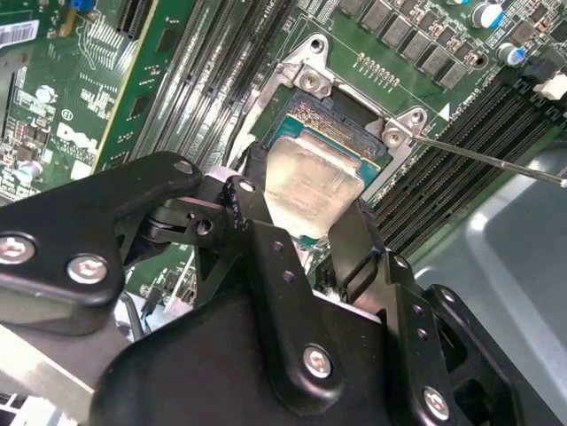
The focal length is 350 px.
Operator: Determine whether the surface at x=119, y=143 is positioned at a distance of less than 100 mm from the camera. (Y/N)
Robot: N.
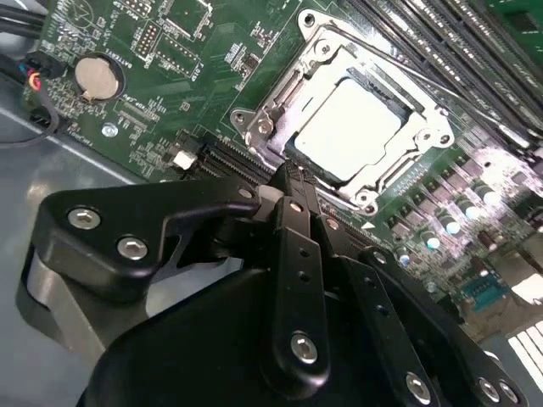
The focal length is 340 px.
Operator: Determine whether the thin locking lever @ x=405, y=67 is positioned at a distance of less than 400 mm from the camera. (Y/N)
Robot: Y.
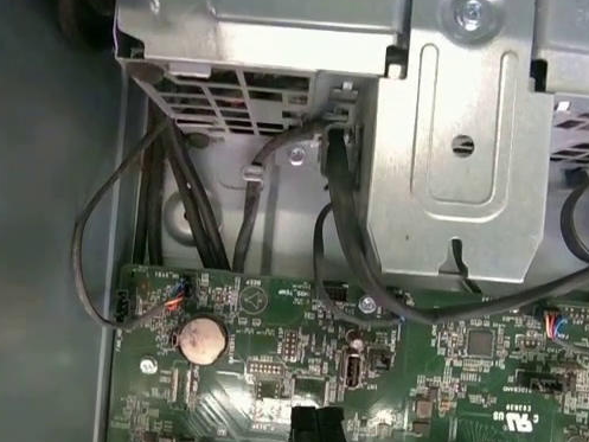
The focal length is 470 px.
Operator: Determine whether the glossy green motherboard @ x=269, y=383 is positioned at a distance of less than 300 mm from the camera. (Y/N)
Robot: Y.
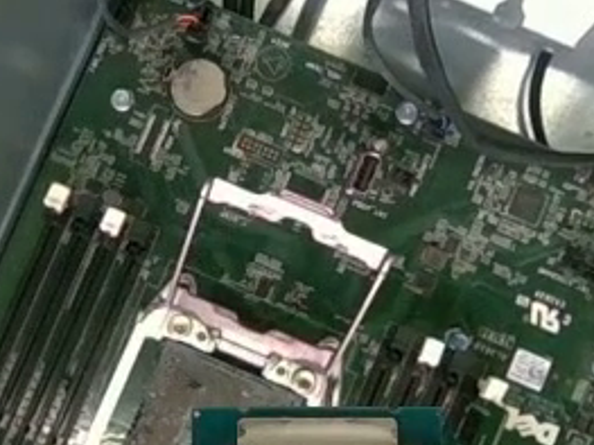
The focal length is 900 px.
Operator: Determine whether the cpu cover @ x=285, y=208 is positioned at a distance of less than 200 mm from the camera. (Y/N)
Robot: N.
